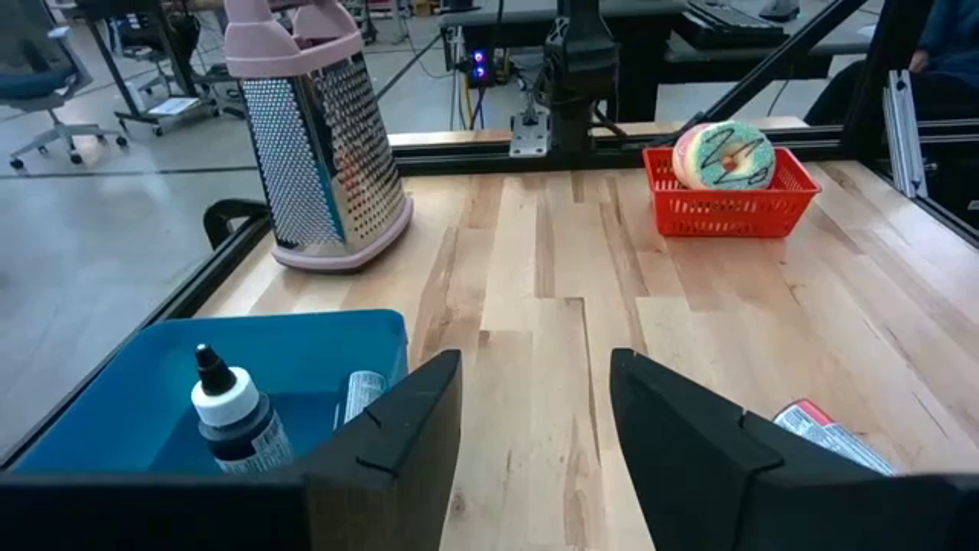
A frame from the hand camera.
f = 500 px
If the camera swivels sideways, in which direction, right or left, does the donut at (724, 156) get centred before it is lost?
=> Right
From the camera's view, to sweep the donut at (724, 156) away from the gripper, do you sweep to the left?
=> No
